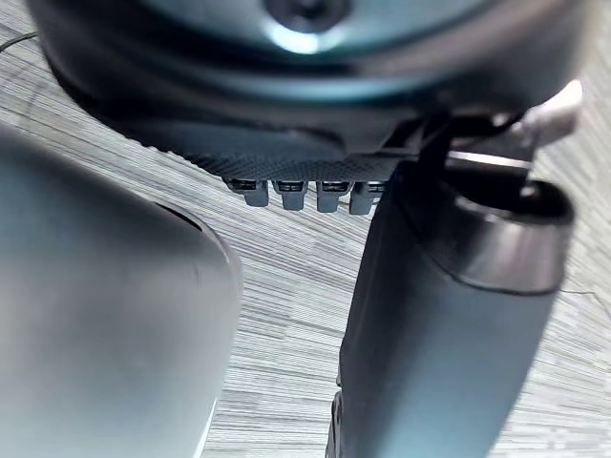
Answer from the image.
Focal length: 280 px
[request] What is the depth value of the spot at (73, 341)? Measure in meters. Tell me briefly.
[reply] The spot at (73, 341) has a depth from the camera of 0.095 m.
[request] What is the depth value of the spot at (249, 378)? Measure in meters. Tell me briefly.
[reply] The spot at (249, 378) has a depth from the camera of 0.645 m.
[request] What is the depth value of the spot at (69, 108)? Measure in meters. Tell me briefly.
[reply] The spot at (69, 108) has a depth from the camera of 0.463 m.
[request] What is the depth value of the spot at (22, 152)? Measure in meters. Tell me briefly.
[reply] The spot at (22, 152) has a depth from the camera of 0.106 m.
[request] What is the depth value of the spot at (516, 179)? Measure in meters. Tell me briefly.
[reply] The spot at (516, 179) has a depth from the camera of 0.045 m.
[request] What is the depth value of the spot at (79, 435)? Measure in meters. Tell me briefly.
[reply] The spot at (79, 435) has a depth from the camera of 0.088 m.
